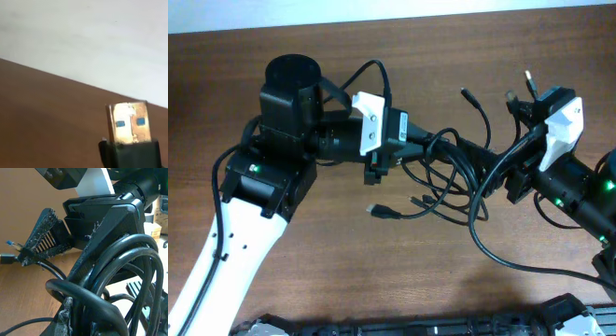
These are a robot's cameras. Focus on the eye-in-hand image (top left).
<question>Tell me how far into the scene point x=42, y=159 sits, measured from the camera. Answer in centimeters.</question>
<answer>roughly 56.1 centimeters</answer>
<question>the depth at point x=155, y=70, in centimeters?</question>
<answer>roughly 65.2 centimeters</answer>
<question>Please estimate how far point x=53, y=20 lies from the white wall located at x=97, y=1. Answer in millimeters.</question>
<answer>roughly 130 millimeters</answer>
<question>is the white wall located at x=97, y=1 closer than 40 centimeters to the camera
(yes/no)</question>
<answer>no</answer>
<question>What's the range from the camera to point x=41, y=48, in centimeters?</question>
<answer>roughly 75.0 centimeters</answer>
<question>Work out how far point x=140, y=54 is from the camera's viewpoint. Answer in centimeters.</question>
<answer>roughly 64.4 centimeters</answer>
